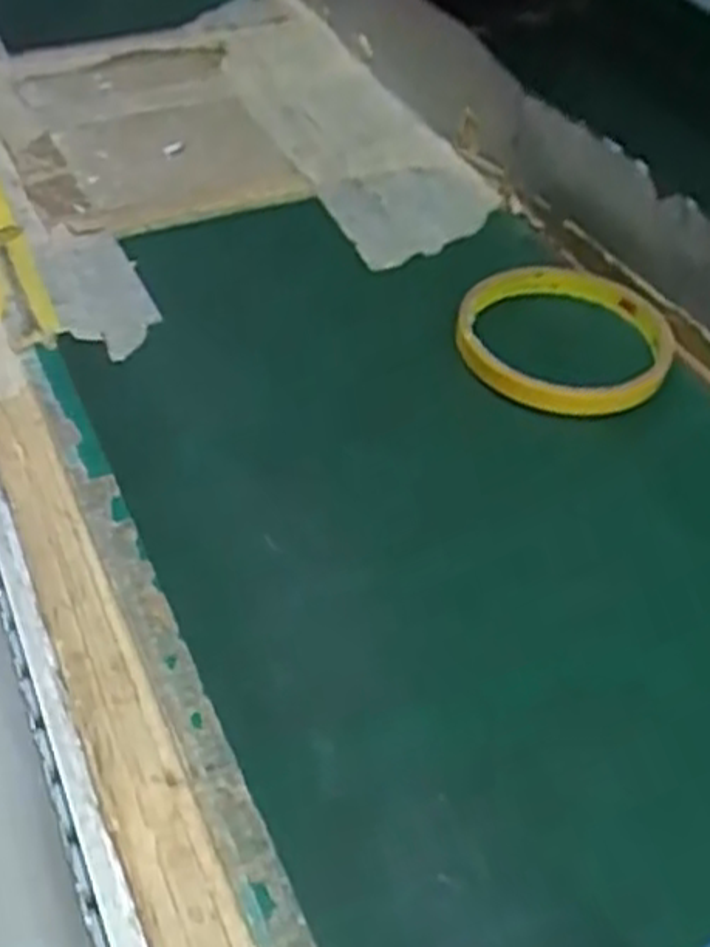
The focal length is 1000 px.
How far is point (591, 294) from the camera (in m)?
0.401
